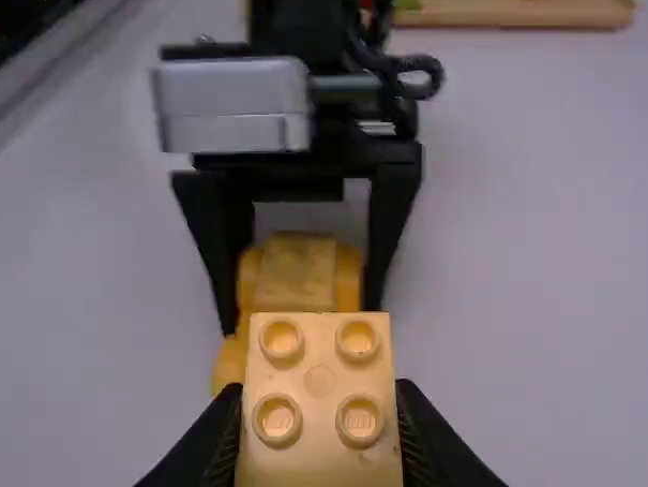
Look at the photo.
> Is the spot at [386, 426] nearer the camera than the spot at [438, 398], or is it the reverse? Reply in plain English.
In the comparison between the spot at [386, 426] and the spot at [438, 398], the closer to the camera is the spot at [386, 426].
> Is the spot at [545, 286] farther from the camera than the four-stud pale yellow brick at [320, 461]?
yes
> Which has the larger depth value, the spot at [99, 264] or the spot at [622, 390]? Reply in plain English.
As for the spot at [99, 264] and the spot at [622, 390], the farther away is the spot at [99, 264].
